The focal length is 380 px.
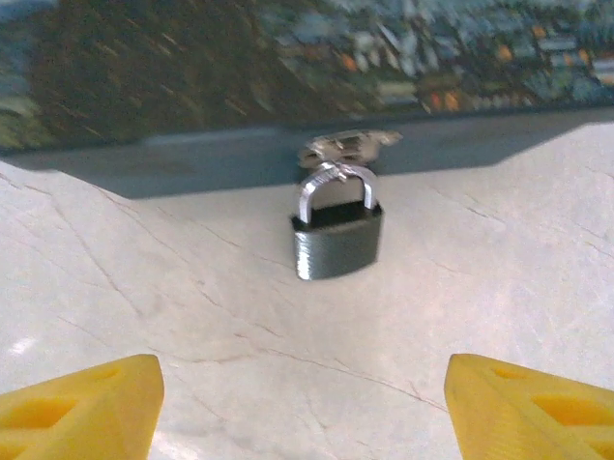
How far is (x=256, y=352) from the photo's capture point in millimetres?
149

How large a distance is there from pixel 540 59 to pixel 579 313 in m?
0.124

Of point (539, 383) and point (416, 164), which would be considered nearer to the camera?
point (539, 383)

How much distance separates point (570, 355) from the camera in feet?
0.525

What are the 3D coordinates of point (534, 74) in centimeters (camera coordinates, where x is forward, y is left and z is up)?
(8.5, -5.1, 3.5)

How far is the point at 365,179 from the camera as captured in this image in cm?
11.9

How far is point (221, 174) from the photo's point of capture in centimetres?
12.3

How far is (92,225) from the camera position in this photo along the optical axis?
14.7 cm

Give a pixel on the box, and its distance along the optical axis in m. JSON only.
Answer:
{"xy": [288, 66], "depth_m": 0.080}

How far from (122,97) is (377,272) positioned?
0.112m

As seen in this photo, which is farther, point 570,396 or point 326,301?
point 326,301

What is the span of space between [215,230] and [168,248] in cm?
1.9

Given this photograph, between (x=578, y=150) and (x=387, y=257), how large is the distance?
0.099m

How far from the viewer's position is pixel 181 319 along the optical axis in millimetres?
147

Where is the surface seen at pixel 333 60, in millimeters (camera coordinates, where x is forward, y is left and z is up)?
(81, -6, 36)

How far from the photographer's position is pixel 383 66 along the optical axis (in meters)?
0.082

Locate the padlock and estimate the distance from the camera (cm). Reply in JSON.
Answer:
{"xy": [336, 244], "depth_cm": 13.1}

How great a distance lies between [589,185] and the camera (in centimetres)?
16.7
